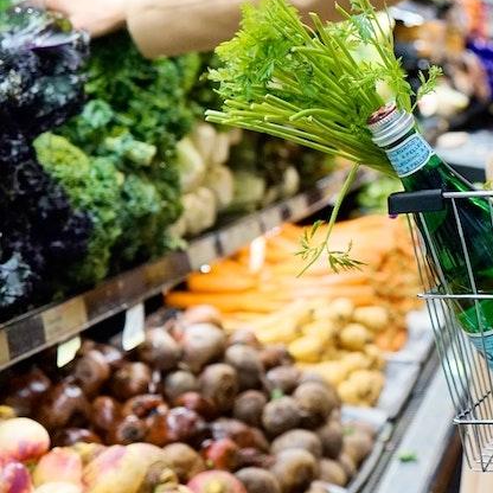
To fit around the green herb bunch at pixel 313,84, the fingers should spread 0.16 m.
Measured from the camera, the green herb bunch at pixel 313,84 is 1.14 m away.
